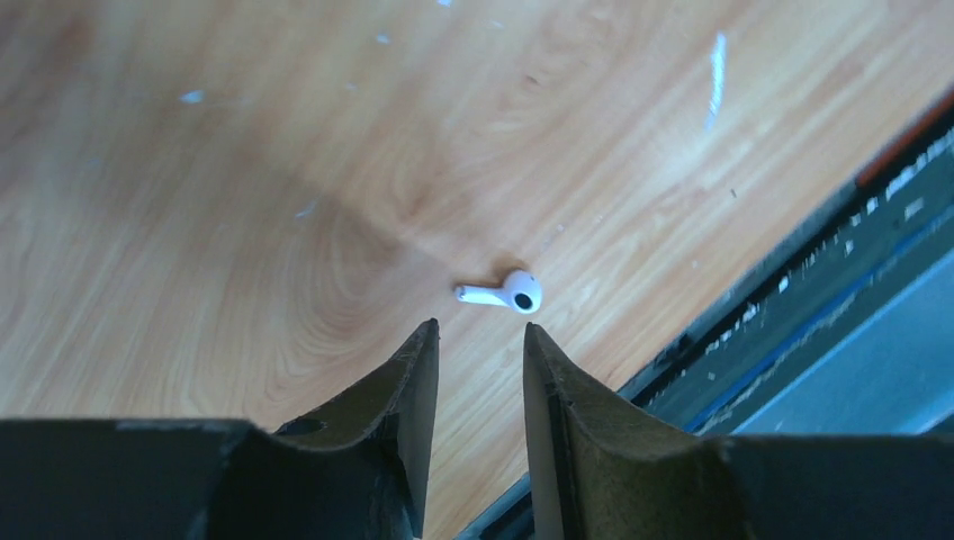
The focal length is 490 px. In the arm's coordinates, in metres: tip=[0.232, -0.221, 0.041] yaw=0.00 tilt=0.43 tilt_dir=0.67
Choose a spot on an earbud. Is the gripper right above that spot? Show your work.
Earbud: at (518, 297)
Spot straight below the gripper: (449, 270)
Gap right in the picture ~ 0.024 m
Gap up in the picture ~ -0.012 m
Picture right, in the arm's axes = (cos(yaw), sin(yaw)) = (cos(0.00), sin(0.00)) = (1.000, 0.000)
Picture up, in the arm's axes = (-sin(yaw), cos(yaw)) = (0.000, 1.000)
Move = gap right * picture right + gap up * picture up = 0.024 * (1.000, 0.000) + (-0.012) * (0.000, 1.000) = (0.024, -0.012) m
New position = tip + move = (0.232, -0.221) + (0.024, -0.012) = (0.256, -0.233) m
Distance to move = sqrt(0.024**2 + (-0.012)**2) = 0.027 m
Lined up (within 0.02 m)? 0.027 >= 0.02, so no
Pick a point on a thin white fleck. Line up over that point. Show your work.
Thin white fleck: at (717, 56)
Spot straight below the gripper: (449, 270)
Gap right in the picture ~ 0.095 m
Gap up in the picture ~ 0.067 m
Picture right, in the arm's axes = (cos(yaw), sin(yaw)) = (cos(0.00), sin(0.00)) = (1.000, 0.000)
Picture up, in the arm's axes = (-sin(yaw), cos(yaw)) = (0.000, 1.000)
Move = gap right * picture right + gap up * picture up = 0.095 * (1.000, 0.000) + 0.067 * (0.000, 1.000) = (0.095, 0.067) m
New position = tip + move = (0.232, -0.221) + (0.095, 0.067) = (0.327, -0.154) m
Distance to move = sqrt(0.095**2 + 0.067**2) = 0.116 m
Lined up already (within 0.02 m)? 0.116 >= 0.02, so no
